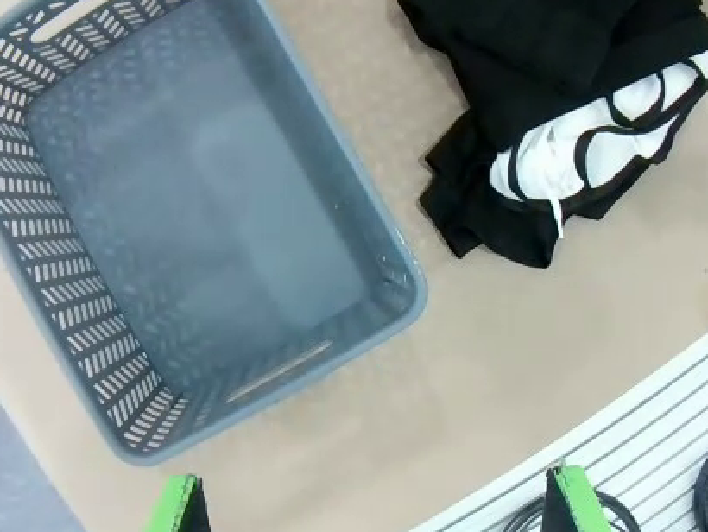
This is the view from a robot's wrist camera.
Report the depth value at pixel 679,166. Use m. It's 0.499 m away.
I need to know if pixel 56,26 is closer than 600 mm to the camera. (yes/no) yes
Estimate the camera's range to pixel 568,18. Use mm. Pixel 568,18 sits about 394 mm away.
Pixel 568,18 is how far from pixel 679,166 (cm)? That's roughly 19.3 cm.
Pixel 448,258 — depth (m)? That's 0.494 m.
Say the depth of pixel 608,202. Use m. Maybe 0.476 m.
